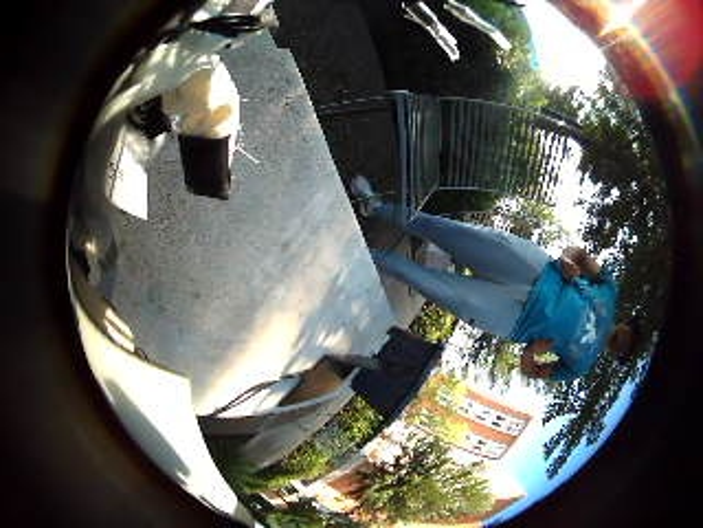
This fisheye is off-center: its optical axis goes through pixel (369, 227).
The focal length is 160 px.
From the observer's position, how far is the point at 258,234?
0.586 feet

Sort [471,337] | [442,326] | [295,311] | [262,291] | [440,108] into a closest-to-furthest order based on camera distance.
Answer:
[262,291] → [295,311] → [440,108] → [442,326] → [471,337]

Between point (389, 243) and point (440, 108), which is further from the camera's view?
point (389, 243)

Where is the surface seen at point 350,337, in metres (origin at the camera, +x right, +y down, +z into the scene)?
(-0.051, 0.307, 0.491)

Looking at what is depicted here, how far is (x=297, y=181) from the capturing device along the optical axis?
198 mm

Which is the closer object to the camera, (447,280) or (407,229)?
(447,280)

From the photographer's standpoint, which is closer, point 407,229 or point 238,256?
point 238,256

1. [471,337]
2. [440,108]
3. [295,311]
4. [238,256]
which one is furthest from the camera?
[471,337]

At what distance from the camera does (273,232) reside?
19.5cm

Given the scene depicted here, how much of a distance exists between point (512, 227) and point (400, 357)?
2390mm

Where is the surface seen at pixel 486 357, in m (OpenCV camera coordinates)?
(3.638, 3.462, 3.578)

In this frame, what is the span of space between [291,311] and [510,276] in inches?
28.40

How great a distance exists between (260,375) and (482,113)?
4.024 feet

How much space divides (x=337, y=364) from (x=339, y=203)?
1.642 ft

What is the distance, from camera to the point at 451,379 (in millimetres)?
4083

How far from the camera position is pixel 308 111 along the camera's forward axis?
0.167m

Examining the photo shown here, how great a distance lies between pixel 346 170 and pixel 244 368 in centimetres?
93.2

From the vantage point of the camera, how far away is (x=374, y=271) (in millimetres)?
458

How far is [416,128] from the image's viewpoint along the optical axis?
45.9cm

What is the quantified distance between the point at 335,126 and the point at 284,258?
78.3 centimetres

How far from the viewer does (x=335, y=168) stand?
0.237 meters

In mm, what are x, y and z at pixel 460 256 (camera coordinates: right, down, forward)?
(405, 59, 653)

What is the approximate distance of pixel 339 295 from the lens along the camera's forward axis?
1.187 feet
